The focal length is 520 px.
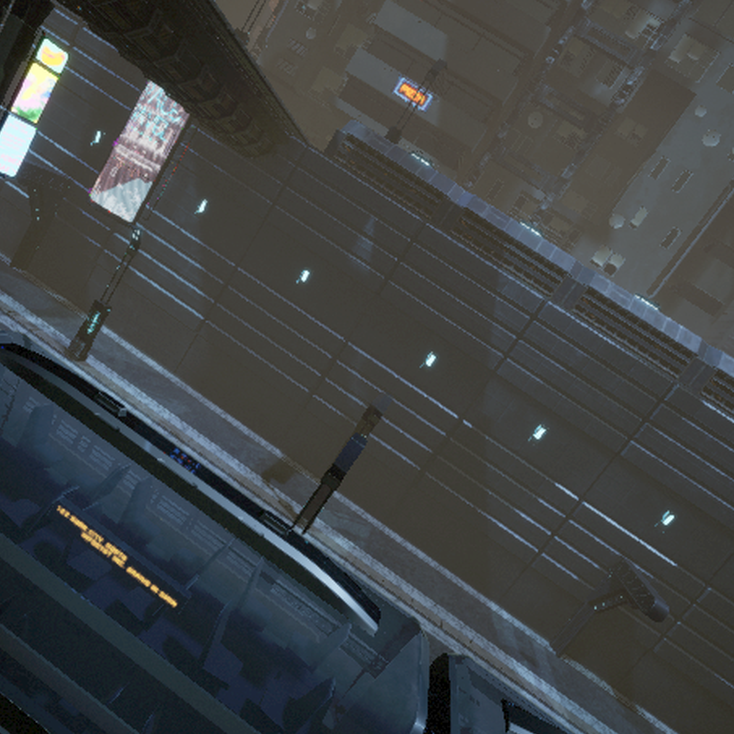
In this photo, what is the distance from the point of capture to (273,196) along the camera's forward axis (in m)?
22.7

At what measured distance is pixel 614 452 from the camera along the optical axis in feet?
71.0

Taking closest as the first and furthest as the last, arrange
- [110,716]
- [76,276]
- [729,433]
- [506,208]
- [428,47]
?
1. [110,716]
2. [729,433]
3. [76,276]
4. [428,47]
5. [506,208]

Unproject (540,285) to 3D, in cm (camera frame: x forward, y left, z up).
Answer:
(2212, -722, 337)

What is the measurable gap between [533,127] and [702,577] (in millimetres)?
26268

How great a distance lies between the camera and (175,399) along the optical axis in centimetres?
2172

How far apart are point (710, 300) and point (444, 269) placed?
22.4 metres

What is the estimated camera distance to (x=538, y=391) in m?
21.8

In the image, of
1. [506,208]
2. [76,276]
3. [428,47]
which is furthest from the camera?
[506,208]

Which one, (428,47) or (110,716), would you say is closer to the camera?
(110,716)

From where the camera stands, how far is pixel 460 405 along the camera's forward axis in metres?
22.5

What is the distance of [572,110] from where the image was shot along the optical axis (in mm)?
34093

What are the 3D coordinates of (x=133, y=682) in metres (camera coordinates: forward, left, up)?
(7.77, 3.62, -4.90)

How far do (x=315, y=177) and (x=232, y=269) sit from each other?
544cm

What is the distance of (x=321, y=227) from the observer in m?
22.5

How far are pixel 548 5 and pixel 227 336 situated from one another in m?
25.8

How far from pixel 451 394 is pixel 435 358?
1696mm

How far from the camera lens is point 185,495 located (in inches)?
257

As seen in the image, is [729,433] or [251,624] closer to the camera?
[251,624]

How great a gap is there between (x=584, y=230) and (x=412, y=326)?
57.1ft

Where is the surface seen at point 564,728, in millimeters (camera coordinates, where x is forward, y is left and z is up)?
(17102, -6494, -11939)

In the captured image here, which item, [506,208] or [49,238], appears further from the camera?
[506,208]

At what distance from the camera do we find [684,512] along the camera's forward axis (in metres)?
21.6
